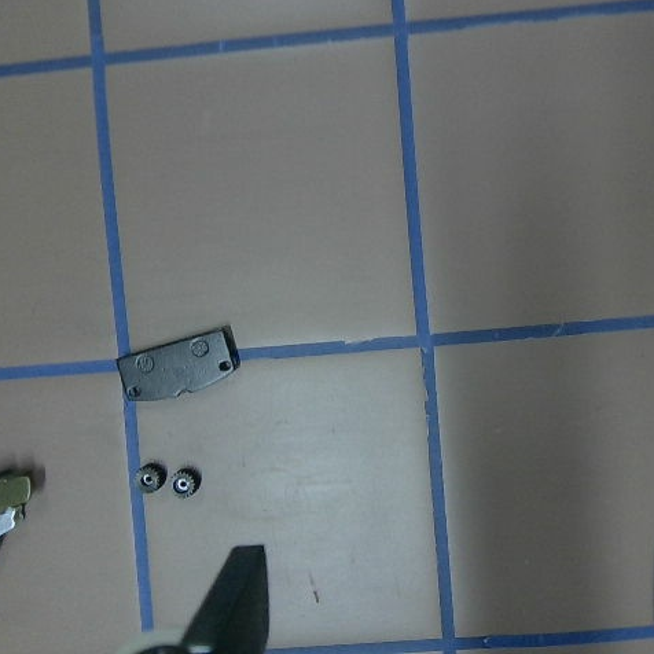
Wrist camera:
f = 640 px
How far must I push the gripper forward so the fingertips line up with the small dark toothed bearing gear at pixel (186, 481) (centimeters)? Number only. 33.0
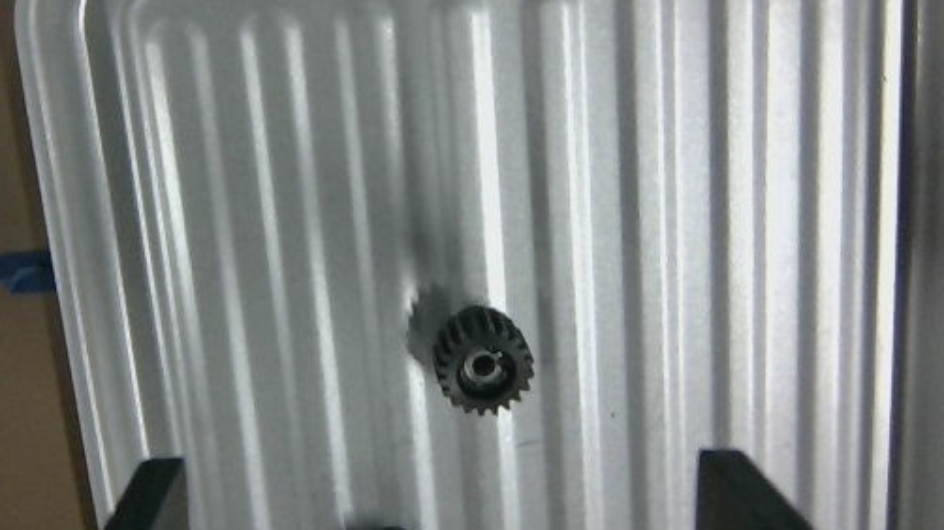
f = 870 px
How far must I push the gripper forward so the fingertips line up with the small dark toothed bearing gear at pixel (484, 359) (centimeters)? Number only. 3.9
